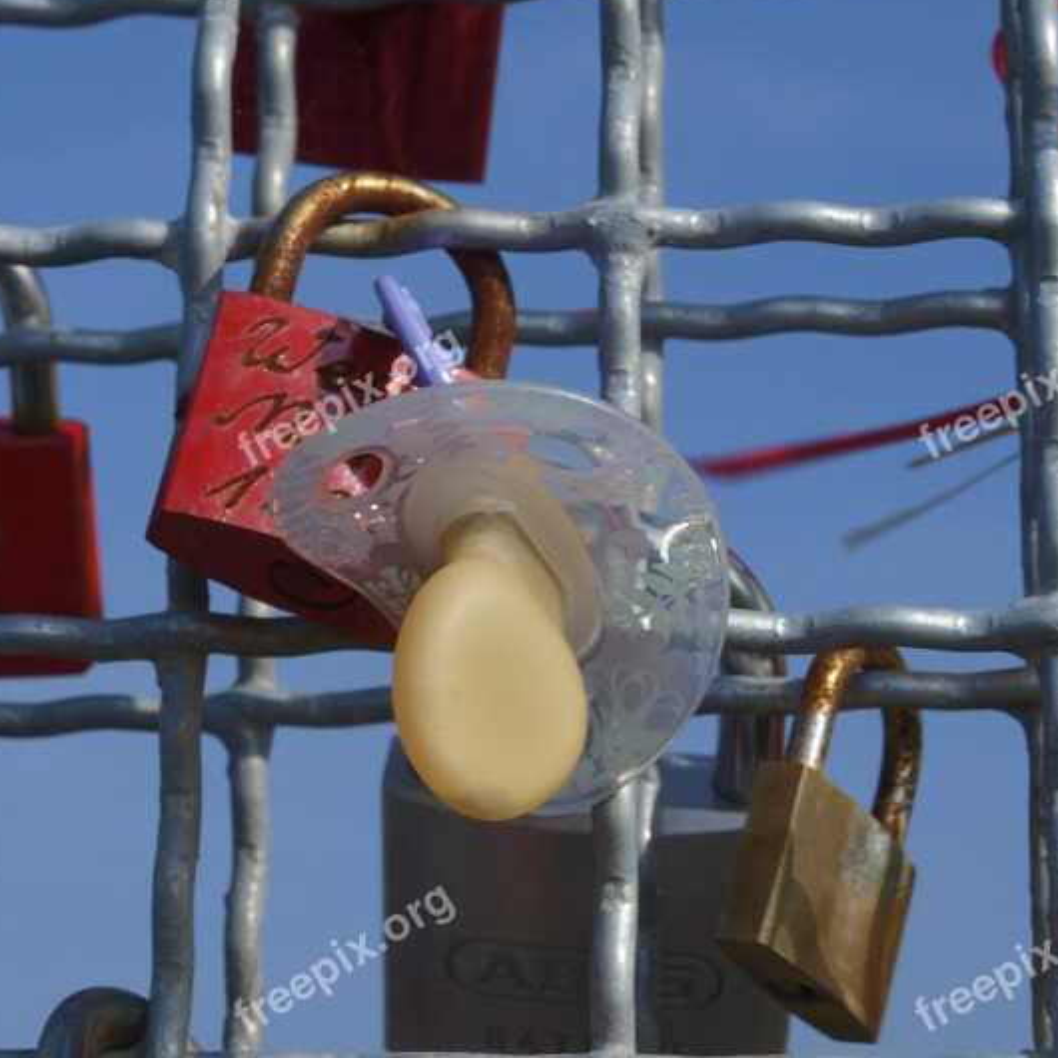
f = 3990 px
The gold padlock @ (829, 867): how long? Reply in plain English.
Looks like 1.7 in.

For my lab report, what is the width of the pacifier @ (520, 581)? Reply in plain English.
1.7 in

Camera-to-red ribbon @ (871, 438) range? Reply in plain English.
Looks like 19.3 in.

Distance between the pacifier @ (520, 581) and the red ribbon @ (871, 438) please
Reply in plain English.
Roughly 4.8 in in a straight line.

Which one is closer up, the gold padlock @ (829, 867) or the pacifier @ (520, 581)? Reply in plain English.
the pacifier

